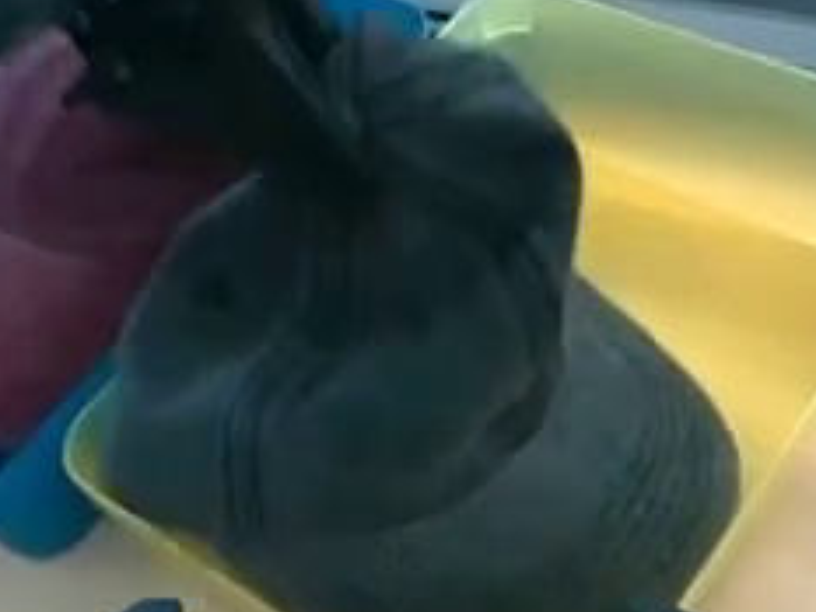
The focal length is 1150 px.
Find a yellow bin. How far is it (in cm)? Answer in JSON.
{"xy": [775, 180], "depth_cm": 41.9}
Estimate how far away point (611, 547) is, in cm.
32.1
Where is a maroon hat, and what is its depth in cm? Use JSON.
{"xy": [57, 190], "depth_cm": 38.8}
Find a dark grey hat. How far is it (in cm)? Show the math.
Position in the image: (432, 442)
Opposite edges: (206, 208), (705, 551)
Apparent size = √((705 - 206)² + (551 - 208)²) = 606 px
Physical size ≈ 17.3 cm
Distance from the camera = focal length × physical size / apparent size = 1150 × 17.3 / 606 = 32.8 cm
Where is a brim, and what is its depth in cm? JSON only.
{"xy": [478, 599], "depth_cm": 32.1}
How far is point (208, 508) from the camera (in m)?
0.326
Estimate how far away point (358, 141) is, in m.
0.285
